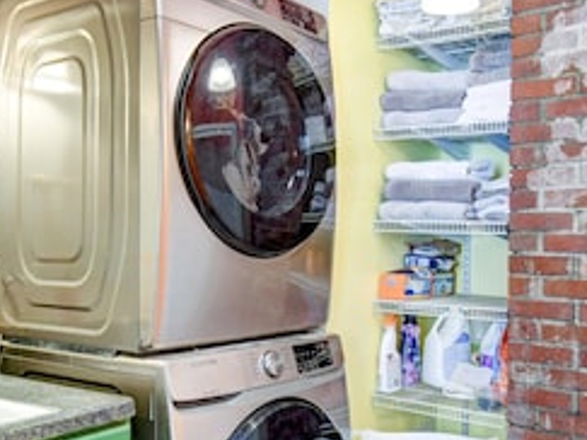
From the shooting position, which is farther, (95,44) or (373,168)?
(373,168)

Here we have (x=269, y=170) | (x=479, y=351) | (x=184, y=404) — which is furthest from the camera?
(x=479, y=351)

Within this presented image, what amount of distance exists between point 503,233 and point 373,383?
690 mm

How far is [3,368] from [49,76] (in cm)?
79

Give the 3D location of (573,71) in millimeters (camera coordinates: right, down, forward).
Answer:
(822, -427, 2110)

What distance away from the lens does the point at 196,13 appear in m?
1.81

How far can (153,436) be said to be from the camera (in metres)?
1.61

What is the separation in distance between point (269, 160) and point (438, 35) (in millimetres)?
845

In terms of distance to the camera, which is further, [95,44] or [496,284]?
[496,284]

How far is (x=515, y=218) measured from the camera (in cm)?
220

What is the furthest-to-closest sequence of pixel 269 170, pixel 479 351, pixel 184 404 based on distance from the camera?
pixel 479 351 → pixel 269 170 → pixel 184 404

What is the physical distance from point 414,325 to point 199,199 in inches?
45.8

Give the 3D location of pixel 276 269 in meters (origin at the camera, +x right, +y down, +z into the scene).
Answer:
(-0.04, 0.14, 1.98)

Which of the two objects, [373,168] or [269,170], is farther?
[373,168]

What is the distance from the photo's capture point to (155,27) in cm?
172

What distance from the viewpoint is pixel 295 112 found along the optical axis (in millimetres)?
2102

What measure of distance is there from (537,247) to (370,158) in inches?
26.9

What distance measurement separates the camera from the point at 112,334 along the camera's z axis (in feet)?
5.68

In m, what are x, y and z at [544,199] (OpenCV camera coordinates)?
(0.76, -0.06, 2.14)

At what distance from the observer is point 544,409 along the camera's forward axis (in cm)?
209

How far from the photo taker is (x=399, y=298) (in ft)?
8.25

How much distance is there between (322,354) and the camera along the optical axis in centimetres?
206

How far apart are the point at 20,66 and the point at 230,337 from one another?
91 cm
